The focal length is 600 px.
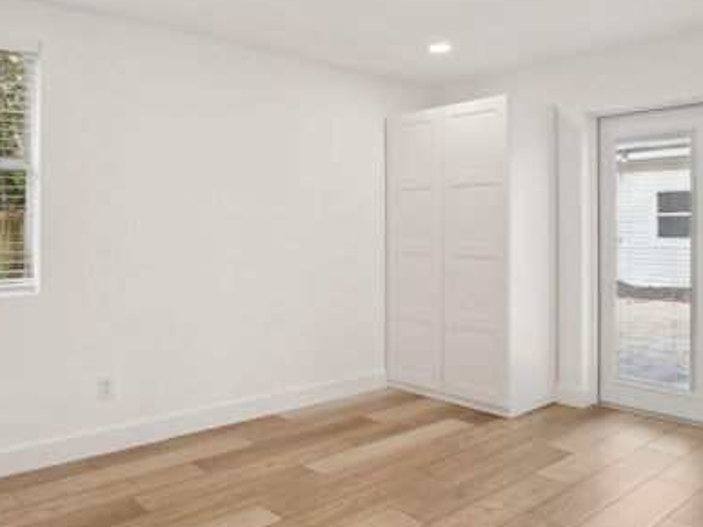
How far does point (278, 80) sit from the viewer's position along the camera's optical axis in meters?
4.04

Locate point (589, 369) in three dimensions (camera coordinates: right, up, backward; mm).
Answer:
(1662, -739, -4447)

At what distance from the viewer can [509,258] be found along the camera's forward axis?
4030 mm

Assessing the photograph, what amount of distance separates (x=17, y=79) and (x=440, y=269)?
2.98 m

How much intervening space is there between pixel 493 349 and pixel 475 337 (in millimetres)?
162

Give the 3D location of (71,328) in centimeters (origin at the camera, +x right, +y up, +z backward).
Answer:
(-151, -35, -314)

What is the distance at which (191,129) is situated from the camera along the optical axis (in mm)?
3583

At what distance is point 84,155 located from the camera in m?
3.15

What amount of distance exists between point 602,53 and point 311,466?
3.27 m

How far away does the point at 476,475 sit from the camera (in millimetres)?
3164

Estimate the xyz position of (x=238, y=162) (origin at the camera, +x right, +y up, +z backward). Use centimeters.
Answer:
(-74, 66, -383)

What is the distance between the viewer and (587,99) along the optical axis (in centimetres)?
424

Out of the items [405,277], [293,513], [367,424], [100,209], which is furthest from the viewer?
[405,277]

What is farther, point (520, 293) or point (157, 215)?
point (520, 293)

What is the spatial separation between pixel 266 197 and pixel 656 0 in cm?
248

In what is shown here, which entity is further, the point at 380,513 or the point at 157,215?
the point at 157,215

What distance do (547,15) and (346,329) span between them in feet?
8.18

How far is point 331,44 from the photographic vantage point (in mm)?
3857

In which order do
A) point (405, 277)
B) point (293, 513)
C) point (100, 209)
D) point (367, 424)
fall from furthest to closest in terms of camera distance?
point (405, 277)
point (367, 424)
point (100, 209)
point (293, 513)

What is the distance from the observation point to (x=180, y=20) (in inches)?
131

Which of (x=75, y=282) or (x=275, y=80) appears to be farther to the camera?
(x=275, y=80)

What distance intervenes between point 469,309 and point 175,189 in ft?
7.09

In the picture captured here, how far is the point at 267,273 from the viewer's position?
4.03 m
